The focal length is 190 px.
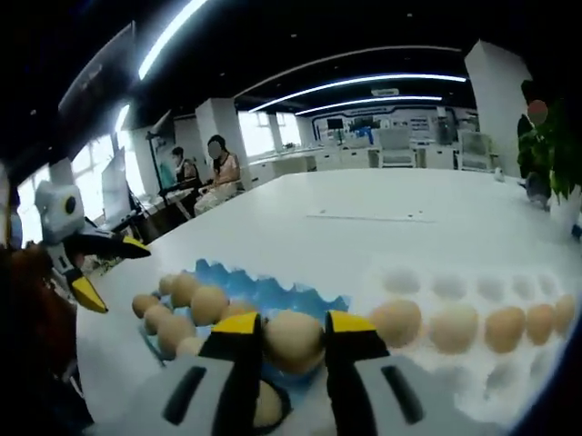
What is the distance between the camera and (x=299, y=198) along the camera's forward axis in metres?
0.60

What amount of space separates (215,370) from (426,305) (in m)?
0.16

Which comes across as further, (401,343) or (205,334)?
(205,334)

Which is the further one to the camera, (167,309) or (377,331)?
(167,309)

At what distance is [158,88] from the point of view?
2186 mm

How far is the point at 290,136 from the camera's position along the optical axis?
19.408 ft

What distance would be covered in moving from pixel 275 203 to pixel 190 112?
17.125ft

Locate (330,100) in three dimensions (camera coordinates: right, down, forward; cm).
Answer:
(124.1, -417.5, 534.8)

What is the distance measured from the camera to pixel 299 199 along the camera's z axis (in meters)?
0.59

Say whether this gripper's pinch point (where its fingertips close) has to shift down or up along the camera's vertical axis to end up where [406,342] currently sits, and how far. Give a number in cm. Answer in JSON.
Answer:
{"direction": "down", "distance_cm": 2.6}

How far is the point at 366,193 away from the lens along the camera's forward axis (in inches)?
20.46

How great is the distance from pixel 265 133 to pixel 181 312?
6.29 metres

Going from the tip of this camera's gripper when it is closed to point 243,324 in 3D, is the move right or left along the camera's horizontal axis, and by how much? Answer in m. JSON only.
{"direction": "left", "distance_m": 0.037}

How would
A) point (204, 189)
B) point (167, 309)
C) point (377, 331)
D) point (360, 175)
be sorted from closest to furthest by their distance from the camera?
point (377, 331) < point (167, 309) < point (360, 175) < point (204, 189)

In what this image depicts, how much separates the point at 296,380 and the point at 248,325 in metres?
0.06

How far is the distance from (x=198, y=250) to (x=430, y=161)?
254.8 centimetres

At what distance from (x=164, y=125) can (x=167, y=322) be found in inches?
75.19

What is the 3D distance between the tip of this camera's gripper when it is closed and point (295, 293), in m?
0.06

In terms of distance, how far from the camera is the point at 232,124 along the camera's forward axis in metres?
4.02

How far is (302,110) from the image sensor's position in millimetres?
5778

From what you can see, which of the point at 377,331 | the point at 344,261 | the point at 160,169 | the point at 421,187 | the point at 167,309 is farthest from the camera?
the point at 160,169

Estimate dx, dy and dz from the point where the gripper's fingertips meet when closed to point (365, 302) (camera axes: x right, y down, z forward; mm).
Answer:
(50, 12, 19)

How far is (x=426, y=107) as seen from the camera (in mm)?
4485

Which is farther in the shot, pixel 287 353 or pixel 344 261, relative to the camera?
pixel 344 261

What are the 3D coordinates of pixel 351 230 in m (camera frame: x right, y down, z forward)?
(0.107, 0.010, 0.342)

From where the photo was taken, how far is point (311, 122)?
5.92 meters

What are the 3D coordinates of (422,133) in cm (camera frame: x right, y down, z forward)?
(449.4, -320.2, 498.6)
